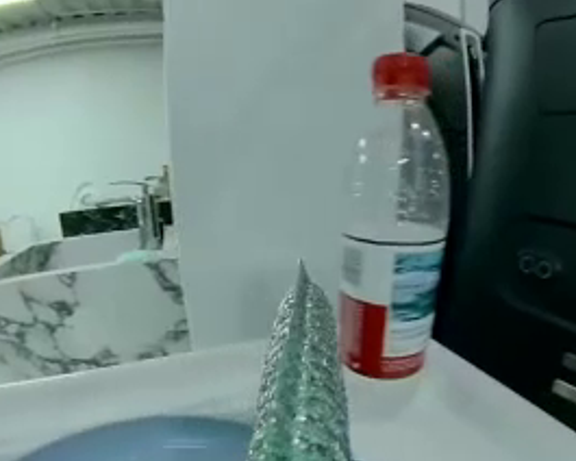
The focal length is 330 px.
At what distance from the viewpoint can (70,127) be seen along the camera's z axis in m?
3.209

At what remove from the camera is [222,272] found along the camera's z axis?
1.040ft

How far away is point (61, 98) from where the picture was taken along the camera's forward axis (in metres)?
3.135

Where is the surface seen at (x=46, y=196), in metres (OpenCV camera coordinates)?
(-2.612, -0.459, 3.220)

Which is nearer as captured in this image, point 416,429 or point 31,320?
point 416,429

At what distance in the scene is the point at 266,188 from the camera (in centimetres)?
31.8

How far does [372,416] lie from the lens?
0.633 feet

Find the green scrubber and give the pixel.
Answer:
[298,442]

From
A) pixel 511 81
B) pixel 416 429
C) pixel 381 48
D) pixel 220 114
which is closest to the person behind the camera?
pixel 416 429

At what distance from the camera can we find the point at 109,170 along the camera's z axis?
3.393 meters

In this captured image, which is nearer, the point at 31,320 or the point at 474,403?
the point at 474,403

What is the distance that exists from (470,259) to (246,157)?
372mm

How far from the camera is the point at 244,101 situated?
29.7 centimetres

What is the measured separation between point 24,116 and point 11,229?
3.946ft

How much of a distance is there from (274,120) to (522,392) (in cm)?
46.9

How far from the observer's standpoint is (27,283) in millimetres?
502

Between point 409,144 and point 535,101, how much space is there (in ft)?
1.111

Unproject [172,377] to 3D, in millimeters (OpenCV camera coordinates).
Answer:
(-97, 117, 244)
